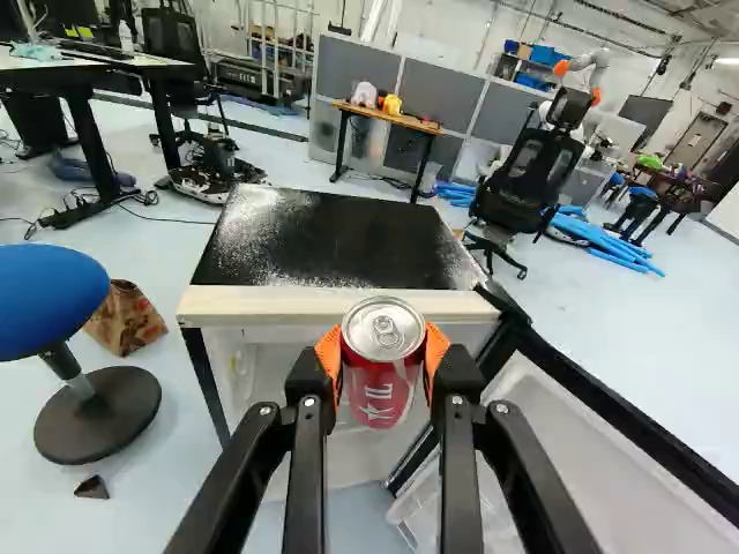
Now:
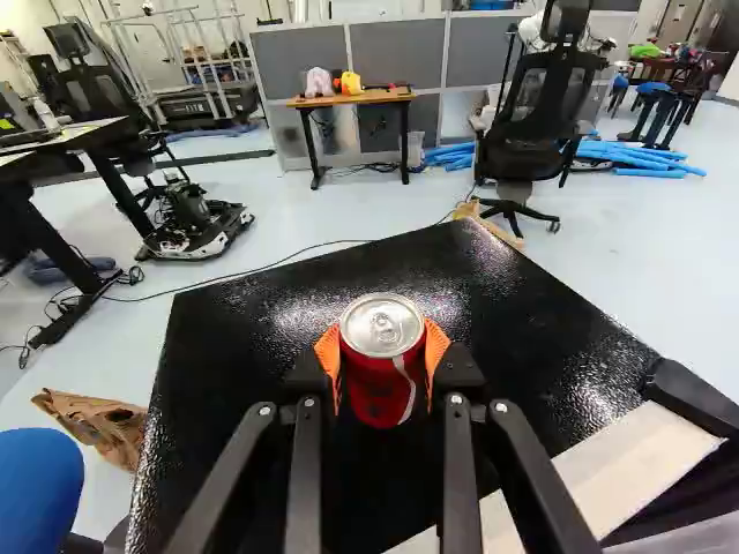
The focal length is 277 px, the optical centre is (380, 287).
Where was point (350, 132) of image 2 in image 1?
[379, 144]
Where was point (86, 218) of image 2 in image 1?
[121, 137]
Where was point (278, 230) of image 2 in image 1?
hidden
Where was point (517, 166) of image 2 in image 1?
[503, 214]
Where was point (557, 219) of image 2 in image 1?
[525, 269]
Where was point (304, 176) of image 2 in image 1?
[326, 168]
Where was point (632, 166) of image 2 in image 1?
[604, 250]
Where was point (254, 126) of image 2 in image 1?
[295, 112]
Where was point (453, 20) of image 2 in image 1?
[491, 83]
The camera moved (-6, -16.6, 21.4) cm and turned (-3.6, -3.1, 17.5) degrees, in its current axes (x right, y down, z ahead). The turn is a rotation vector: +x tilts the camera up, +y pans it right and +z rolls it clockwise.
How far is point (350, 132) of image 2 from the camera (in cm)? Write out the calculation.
Same point in image 1: (379, 144)
Lens distortion: small
Corrected for the turn = (379, 144) rotated by (3.6, 3.1, -17.5) degrees = (347, 127)
Shift in y = 127 - 132 = -5 px, too small to triangulate
Estimated depth ≈ 272.8 cm
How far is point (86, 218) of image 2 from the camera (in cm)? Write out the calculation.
Same point in image 1: (121, 137)
Lens distortion: too large to triangulate
Estimated depth ≈ 245.4 cm
